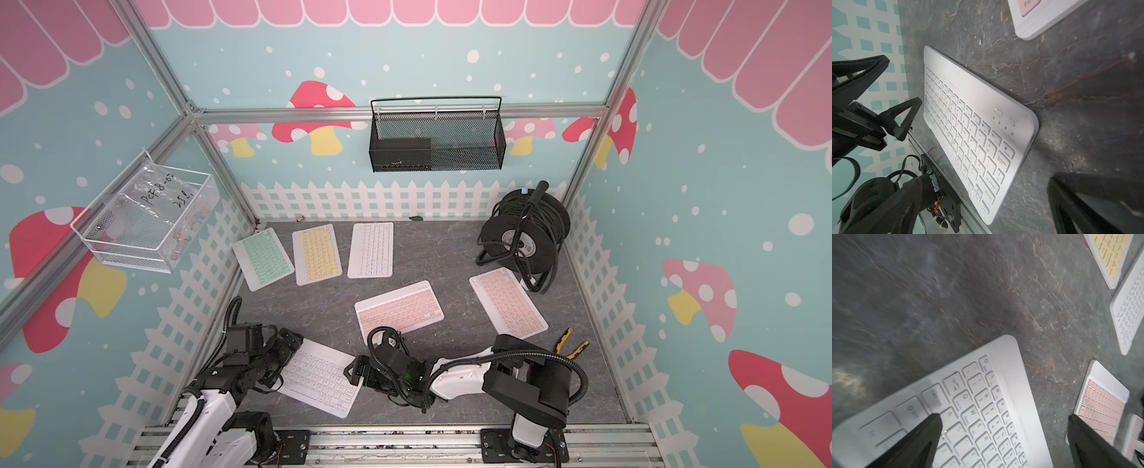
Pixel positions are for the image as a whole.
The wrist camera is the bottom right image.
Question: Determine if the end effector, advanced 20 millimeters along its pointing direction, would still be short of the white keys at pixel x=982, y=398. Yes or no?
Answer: Yes.

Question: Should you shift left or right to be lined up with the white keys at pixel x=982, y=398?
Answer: Left.

